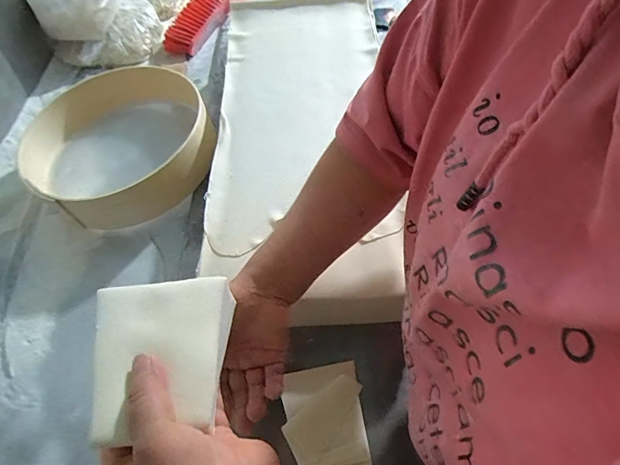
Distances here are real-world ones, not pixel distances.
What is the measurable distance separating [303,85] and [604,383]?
23.13 inches

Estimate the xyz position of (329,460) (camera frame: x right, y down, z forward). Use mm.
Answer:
(19, 227, 400)

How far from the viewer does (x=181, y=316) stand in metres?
0.276

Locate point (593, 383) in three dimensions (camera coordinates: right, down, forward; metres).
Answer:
(0.112, 0.060, 0.159)

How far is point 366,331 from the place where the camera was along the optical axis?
497 mm

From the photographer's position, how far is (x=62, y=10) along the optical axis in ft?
2.492

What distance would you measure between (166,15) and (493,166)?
0.928m

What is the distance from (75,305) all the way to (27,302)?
7.0cm

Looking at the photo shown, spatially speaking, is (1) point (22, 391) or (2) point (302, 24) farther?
(2) point (302, 24)

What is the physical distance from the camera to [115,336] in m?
0.262

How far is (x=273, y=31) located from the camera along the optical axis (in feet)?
2.287

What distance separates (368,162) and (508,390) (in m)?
0.225

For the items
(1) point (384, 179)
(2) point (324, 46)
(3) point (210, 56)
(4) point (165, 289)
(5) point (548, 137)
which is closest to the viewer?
(5) point (548, 137)

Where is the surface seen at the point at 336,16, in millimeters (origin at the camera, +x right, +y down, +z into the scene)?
(46, -381, 708)

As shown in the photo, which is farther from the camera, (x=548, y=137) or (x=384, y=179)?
(x=384, y=179)

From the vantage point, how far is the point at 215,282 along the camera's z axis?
29.9 centimetres

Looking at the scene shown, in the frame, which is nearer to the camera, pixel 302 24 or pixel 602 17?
pixel 602 17

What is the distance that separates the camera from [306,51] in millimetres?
678

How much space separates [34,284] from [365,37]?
2.118 ft

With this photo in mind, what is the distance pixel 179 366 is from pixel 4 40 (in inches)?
32.23

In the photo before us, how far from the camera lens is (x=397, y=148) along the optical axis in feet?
1.126

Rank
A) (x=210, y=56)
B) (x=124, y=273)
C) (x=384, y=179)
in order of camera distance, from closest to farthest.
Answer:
(x=384, y=179)
(x=124, y=273)
(x=210, y=56)

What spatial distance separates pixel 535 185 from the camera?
0.176 metres
